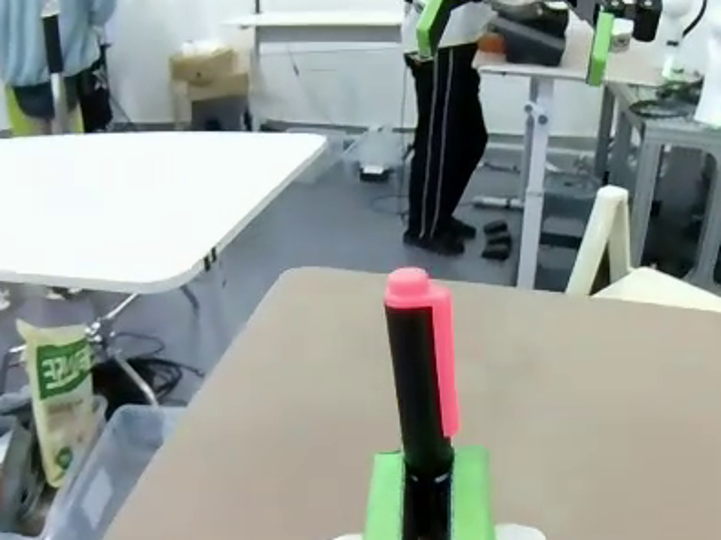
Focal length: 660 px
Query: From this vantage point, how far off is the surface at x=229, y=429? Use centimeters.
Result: 51
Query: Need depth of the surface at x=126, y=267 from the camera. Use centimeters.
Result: 78
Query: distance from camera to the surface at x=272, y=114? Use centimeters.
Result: 395
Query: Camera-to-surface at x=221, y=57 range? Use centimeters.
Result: 332
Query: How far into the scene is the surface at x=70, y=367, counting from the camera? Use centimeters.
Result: 153
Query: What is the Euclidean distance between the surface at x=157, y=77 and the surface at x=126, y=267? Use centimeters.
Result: 363
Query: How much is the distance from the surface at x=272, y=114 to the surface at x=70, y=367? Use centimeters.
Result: 270
